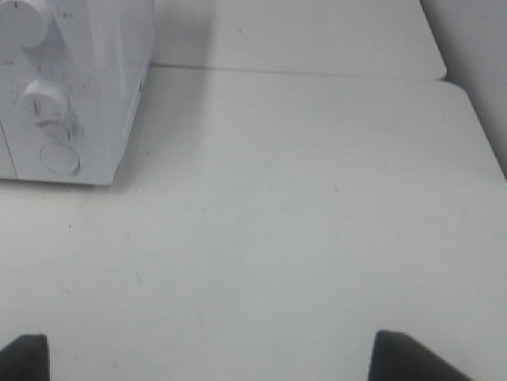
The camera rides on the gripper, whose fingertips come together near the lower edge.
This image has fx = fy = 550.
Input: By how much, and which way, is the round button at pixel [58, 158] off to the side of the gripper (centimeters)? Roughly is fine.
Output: Compared with the fingertips, the round button at pixel [58, 158] sits off to the side by 13 cm to the left.
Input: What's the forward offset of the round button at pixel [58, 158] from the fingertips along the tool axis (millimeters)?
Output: The forward offset of the round button at pixel [58, 158] from the gripper's fingertips along the approach axis is 409 mm.
